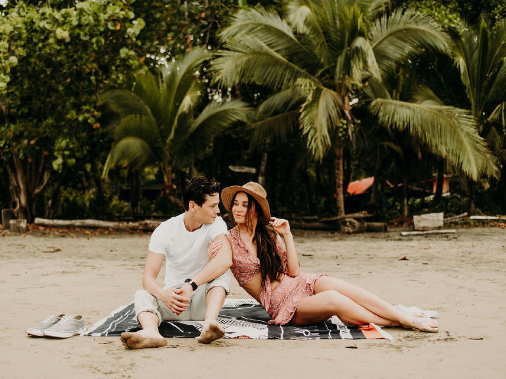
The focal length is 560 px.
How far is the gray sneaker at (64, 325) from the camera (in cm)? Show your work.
Edges: (43, 330), (85, 328)
Physical size across the view: about 29.2 cm
Size in pixels = sqrt((85 - 43)^2 + (330 - 328)^2) = 42 px
Distance = focal length * physical size / size in pixels = 560 * 29.2 / 42 = 389.3 cm
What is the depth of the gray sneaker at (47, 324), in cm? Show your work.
Edges: (29, 336), (65, 314)
Physical size across the view: about 29.4 cm
Size in pixels = sqrt((65 - 29)^2 + (336 - 314)^2) = 42 px
Distance = focal length * physical size / size in pixels = 560 * 29.4 / 42 = 392.0 cm
